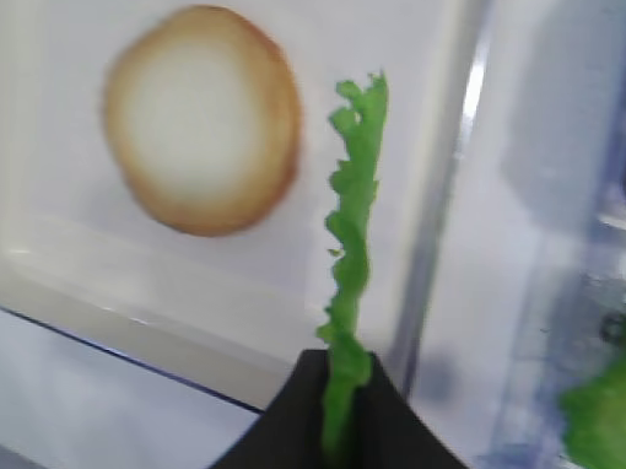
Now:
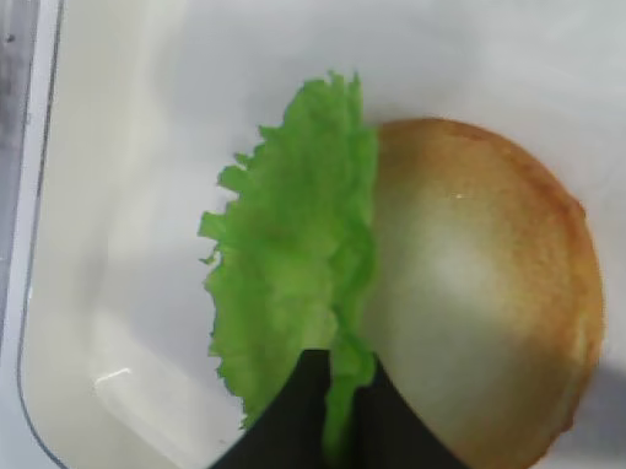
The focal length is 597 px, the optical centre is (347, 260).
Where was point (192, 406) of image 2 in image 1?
[82, 242]
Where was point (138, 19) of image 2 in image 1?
out of view
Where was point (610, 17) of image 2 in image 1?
out of view
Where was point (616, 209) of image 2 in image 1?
[308, 41]
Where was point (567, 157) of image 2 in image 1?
[282, 18]
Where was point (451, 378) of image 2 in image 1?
[232, 138]
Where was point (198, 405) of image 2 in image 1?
[86, 239]
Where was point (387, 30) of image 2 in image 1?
out of view
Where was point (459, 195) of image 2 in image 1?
[225, 34]
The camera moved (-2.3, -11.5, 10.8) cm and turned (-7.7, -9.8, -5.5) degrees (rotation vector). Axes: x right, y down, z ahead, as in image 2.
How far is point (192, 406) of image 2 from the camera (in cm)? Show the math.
In image 1: (82, 242)
Lens distortion: small
Without the rotation = (82, 242) rotated by (7.7, 9.8, 5.5) degrees = (200, 145)
Shift in y = 145 - 406 = -261 px
Pixels from centre = 145 - 260 = -115 px
Depth = (focal length * move down - pixels from centre * move ahead) / shift = (597 * (-11.5) - (-115) * 10.8) / (-261) = (-6865.5 - (-1242)) / (-261) = -5623.5 / (-261) = 21.5 cm
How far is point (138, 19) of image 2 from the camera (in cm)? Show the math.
In image 1: out of view, so can't triangulate
Estimated depth ~ 19.7 cm
